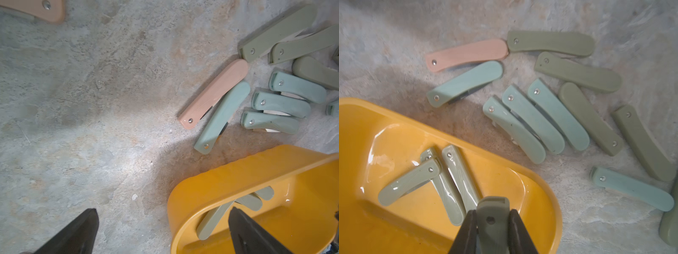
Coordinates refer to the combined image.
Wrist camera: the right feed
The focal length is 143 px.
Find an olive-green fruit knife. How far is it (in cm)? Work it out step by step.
Position in the image: (493, 208)
Endpoints: (477, 225), (508, 225)
Size in the image = 508 − 477 = 31 px
Physical size ≈ 1.7 cm
Depth = focal length × physical size ÷ size in the image = 143 × 1.7 ÷ 31 = 7.8 cm
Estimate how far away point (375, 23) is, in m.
0.188
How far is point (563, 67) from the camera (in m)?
0.171
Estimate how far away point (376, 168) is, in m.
0.192
